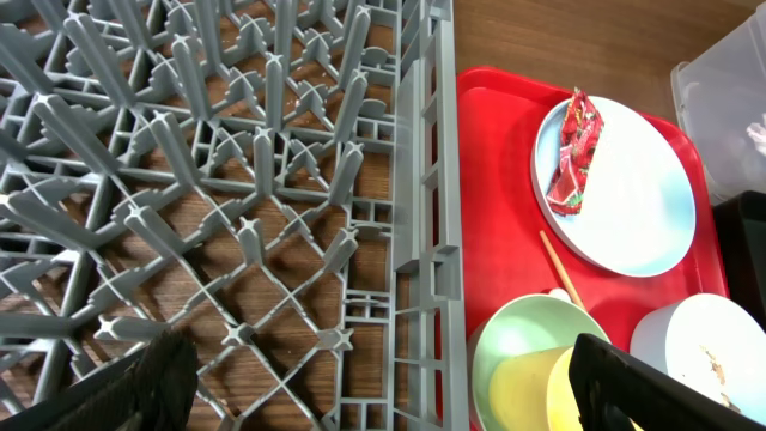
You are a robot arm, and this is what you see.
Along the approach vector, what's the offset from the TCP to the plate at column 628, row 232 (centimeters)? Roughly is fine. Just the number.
26
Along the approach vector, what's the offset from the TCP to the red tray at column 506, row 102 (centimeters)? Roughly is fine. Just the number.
33
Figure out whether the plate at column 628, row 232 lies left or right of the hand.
right
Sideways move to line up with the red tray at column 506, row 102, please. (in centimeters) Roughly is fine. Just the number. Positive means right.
12
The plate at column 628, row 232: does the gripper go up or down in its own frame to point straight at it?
down
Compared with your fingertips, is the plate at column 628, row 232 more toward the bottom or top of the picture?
top
